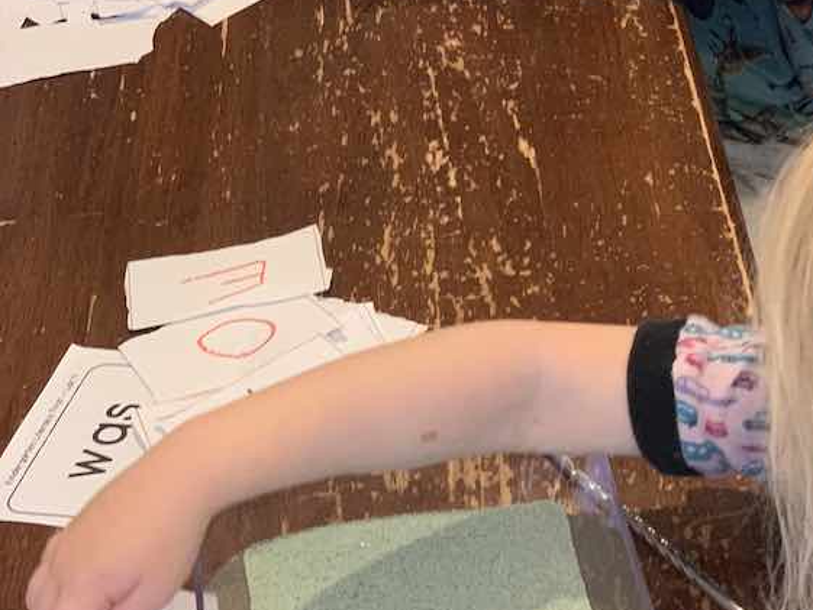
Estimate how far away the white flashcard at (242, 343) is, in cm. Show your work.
Edge pixels: (136, 373), (334, 316)
True size ≈ 12.2 cm
Apparent size = sqrt((334 - 136)^2 + (373 - 316)^2) = 206 px
Focal length ≈ 1440 px
Depth = focal length * true size / apparent size = 1440 * 12.2 / 206 = 85.3 cm
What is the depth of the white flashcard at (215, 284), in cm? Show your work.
Edge pixels: (125, 299), (325, 258)
True size ≈ 12.6 cm
Apparent size = sqrt((325 - 125)^2 + (299 - 258)^2) = 204 px
Depth = focal length * true size / apparent size = 1440 * 12.6 / 204 = 88.9 cm
